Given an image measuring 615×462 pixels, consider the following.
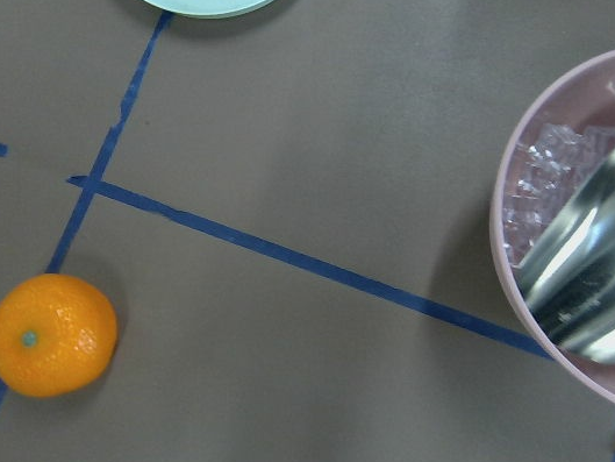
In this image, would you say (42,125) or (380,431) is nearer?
(380,431)

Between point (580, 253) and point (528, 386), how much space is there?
109 millimetres

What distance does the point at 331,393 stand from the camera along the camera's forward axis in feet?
1.193

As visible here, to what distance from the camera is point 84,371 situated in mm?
340

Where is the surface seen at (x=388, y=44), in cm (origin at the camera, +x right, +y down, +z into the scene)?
(6.1, -13.9, 39.7)

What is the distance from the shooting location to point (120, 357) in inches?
14.82

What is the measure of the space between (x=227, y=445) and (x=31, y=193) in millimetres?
230

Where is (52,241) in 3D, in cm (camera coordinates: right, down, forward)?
(-18.5, 0.8, 39.2)

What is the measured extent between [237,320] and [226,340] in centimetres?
1.5

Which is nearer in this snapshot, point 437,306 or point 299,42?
point 437,306

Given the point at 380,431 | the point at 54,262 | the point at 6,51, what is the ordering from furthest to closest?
the point at 6,51, the point at 54,262, the point at 380,431

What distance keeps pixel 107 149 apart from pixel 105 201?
1.56 inches

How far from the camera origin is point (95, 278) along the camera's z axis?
38.6 cm

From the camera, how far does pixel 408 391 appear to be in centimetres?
36.1

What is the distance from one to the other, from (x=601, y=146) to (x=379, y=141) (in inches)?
5.63

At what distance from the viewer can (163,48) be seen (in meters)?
0.409

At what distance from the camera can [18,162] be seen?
1.320 ft

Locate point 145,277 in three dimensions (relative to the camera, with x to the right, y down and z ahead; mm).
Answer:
(-115, 33, 383)

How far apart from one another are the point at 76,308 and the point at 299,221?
156 mm

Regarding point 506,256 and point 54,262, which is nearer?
point 506,256

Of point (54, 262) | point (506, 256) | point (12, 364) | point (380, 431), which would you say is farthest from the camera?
point (54, 262)

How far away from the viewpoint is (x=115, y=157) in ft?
1.306

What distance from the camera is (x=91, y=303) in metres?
0.347
